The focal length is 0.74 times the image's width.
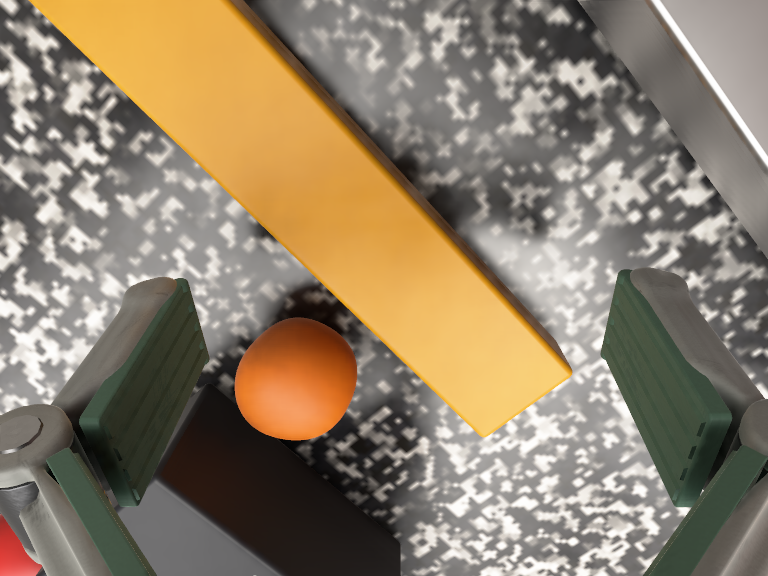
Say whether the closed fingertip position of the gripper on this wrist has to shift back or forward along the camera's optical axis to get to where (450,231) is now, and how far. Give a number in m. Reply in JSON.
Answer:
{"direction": "forward", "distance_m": 0.031}

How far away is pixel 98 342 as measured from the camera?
4.47 inches

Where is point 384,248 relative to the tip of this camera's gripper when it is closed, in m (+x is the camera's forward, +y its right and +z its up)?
(0.022, -0.004, 0.017)

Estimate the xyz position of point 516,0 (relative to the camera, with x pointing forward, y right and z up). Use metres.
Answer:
(0.155, 0.036, 0.078)

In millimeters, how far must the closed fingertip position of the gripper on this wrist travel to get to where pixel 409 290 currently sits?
28

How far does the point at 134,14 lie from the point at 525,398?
0.15 meters

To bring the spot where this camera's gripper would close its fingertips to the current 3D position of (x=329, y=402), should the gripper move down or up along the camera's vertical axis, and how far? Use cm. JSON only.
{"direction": "down", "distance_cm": 2.7}

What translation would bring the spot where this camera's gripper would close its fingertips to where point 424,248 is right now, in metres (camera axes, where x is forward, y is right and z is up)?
(0.022, 0.007, 0.017)

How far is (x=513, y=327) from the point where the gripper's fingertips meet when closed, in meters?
0.05

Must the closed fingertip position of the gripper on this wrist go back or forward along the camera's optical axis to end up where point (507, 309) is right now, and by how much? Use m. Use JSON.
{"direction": "forward", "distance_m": 0.028}

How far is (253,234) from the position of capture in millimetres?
181

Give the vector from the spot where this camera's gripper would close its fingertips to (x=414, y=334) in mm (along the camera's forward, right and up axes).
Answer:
(32, 5, -7)

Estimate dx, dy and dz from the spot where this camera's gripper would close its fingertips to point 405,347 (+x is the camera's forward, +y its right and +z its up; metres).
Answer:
(0.034, 0.002, -0.011)

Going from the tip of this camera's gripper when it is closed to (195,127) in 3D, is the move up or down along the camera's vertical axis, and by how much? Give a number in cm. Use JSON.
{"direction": "up", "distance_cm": 4.8}

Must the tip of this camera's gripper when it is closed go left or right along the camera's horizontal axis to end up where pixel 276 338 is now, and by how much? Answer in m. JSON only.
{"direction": "left", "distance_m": 0.035}

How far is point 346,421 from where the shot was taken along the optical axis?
0.676ft

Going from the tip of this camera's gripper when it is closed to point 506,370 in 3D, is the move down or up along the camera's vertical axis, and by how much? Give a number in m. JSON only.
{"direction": "down", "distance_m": 0.019}

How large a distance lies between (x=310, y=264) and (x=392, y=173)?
0.03 metres

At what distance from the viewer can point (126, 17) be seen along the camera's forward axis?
0.454 ft

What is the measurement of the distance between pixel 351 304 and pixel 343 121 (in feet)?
0.17
